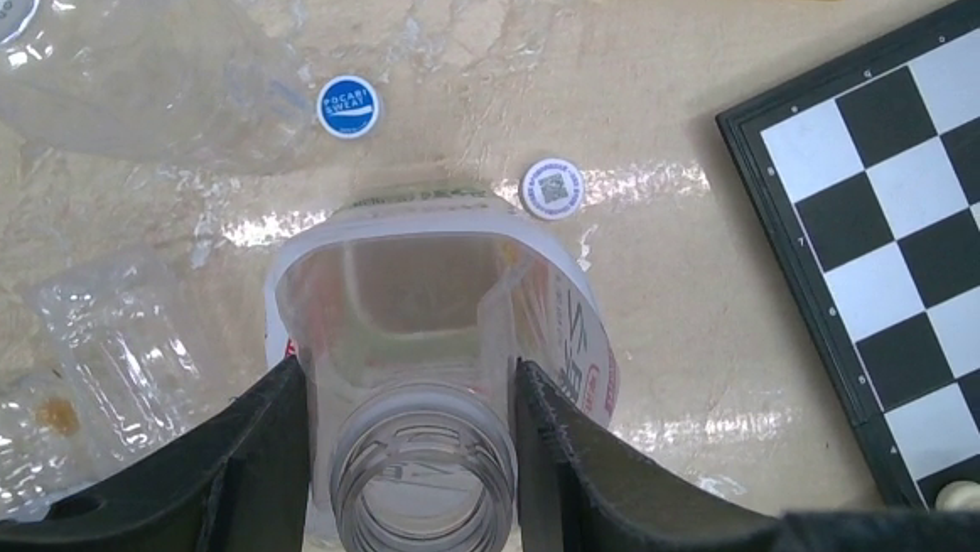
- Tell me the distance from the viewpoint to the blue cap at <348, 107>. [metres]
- Around 0.303 metres.
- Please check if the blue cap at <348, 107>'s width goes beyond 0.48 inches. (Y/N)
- Y.
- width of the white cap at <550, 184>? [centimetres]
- I'd put it at 3.0 centimetres.
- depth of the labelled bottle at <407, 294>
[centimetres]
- Approximately 16.1 centimetres.
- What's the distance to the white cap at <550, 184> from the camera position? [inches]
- Depth: 12.1 inches.
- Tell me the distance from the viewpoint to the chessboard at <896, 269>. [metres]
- I'd say 0.297 metres.
